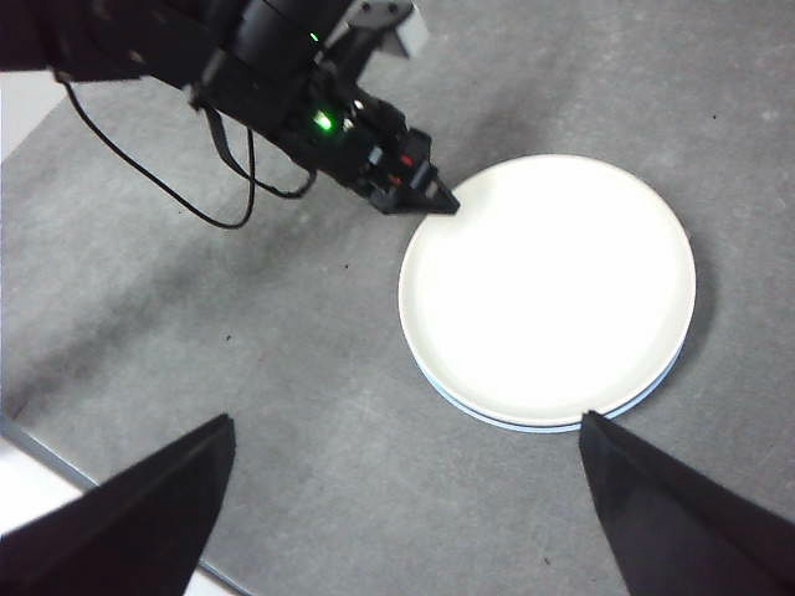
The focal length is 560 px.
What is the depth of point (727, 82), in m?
0.491
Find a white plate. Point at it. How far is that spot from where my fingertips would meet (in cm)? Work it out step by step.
Where the fingertips would meet: at (411, 430), depth ~ 12.3 cm
White plate: at (548, 298), depth ~ 42.5 cm
Ahead = object depth - fingertip depth = 42.5 - 12.3 = 30.2 cm
Right of the fingertips ~ 10.6 cm
Down from the fingertips ~ -2.8 cm
Straight-line distance = sqrt(ahead**2 + right**2 + down**2) = sqrt(30.2**2 + 10.6**2 + (-2.8)**2) = 32.1 cm
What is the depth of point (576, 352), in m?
0.400
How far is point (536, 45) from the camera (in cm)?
57.9
